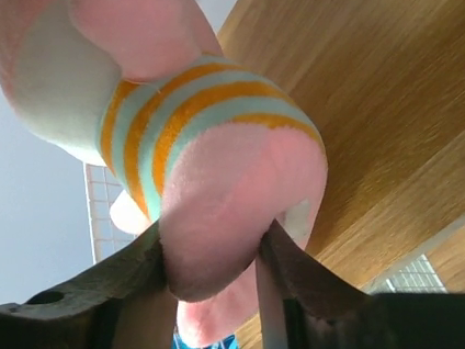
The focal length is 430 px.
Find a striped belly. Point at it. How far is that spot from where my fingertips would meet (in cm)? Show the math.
Where the fingertips would meet: at (219, 219), depth ≈ 14.9 cm
Striped belly: at (154, 119), depth ≈ 13.5 cm
Ahead = object depth - fingertip depth = 13.5 - 14.9 = -1.4 cm
Right of the fingertips ≈ -2.0 cm
Down from the fingertips ≈ -3.3 cm
Total distance = √(ahead² + right² + down²) = √((-1.4)² + (-2.0)² + (-3.3)²) = 4.1 cm
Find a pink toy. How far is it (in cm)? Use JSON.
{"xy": [114, 71], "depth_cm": 14.4}
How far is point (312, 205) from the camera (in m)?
0.14
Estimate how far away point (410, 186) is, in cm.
15.1
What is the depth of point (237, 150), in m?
0.12
